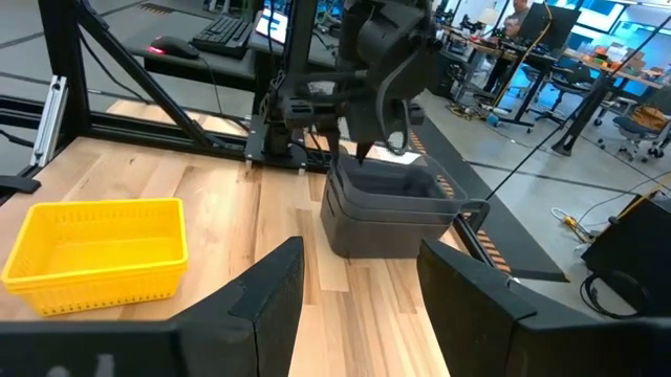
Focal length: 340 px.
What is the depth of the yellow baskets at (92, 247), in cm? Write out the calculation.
Real span: about 12.4 cm
Opposite edges: (89, 201), (96, 308)
Span in pixels = sqrt((96 - 89)^2 + (308 - 201)^2) = 107 px
Depth = focal length * real span / span in pixels = 340 * 12.4 / 107 = 39.4 cm
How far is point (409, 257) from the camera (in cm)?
56.7
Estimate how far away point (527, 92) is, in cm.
426.1
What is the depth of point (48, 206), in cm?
37.6
